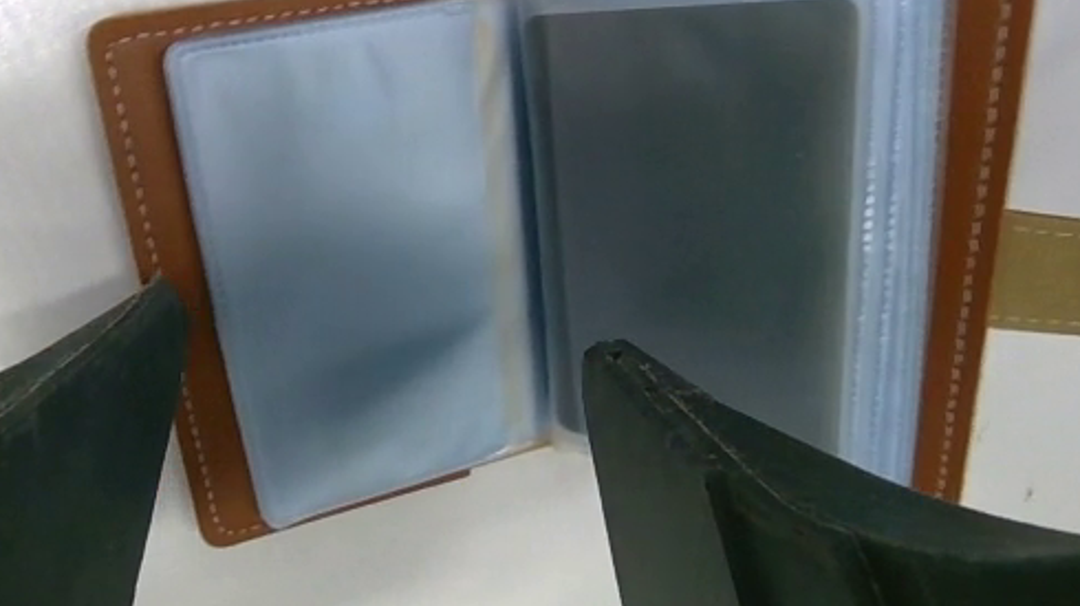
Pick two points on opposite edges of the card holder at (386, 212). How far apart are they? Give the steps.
Actual size ≈ 14.1 cm
Edge pixels: (138, 268), (996, 210)
Apparent size = √((996 − 138)² + (268 − 210)²) = 860 px
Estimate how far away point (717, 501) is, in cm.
8.5
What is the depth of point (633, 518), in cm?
11.6
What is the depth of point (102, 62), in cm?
14.2
